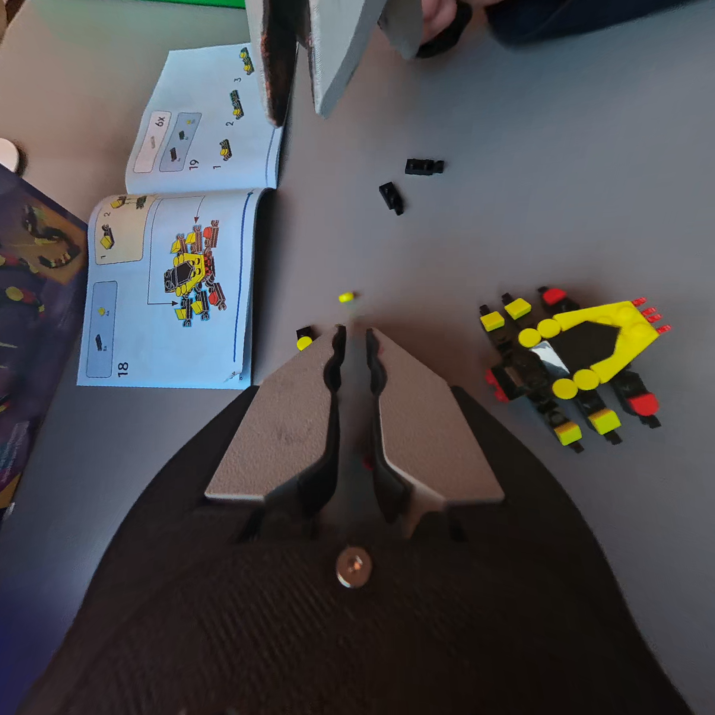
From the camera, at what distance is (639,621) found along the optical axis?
11.7 cm

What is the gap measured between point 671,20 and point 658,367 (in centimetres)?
23.0

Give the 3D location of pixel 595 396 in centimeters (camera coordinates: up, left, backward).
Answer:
(-1.6, -9.7, -12.3)

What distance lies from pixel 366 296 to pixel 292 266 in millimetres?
48

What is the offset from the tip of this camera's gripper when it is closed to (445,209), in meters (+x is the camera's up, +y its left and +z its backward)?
(0.070, -0.051, -0.021)

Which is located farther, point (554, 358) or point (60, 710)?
point (554, 358)

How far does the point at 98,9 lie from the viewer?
0.257 m

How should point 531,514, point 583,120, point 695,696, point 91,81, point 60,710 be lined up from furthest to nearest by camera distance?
point 91,81 → point 583,120 → point 695,696 → point 531,514 → point 60,710

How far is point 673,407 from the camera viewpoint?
0.134 metres

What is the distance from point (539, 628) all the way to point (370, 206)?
0.188 m

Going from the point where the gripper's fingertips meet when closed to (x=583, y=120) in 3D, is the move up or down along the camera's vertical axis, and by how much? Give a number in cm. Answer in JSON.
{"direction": "up", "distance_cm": 12.6}

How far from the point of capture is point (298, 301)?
6.63 inches

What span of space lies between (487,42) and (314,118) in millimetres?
126

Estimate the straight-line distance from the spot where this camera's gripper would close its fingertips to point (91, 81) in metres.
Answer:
0.300

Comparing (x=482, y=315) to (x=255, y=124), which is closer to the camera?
(x=482, y=315)

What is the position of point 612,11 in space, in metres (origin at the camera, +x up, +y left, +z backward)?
(0.212, -0.156, -0.184)

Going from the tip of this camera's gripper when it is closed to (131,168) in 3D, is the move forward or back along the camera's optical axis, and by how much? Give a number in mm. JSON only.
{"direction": "forward", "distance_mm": 47}

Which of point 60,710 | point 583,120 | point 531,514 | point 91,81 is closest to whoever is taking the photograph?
point 60,710

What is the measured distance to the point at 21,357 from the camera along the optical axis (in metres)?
0.151

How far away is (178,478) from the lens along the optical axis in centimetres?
6.8

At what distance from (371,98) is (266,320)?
0.545ft

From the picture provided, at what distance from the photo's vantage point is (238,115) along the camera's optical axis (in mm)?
206

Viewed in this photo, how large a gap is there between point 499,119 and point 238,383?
0.220 metres

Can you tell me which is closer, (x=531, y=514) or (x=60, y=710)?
(x=60, y=710)

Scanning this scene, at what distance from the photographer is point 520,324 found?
139mm

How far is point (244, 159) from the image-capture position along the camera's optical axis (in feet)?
0.624

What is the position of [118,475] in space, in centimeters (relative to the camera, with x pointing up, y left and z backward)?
(-6.1, 12.2, -15.4)
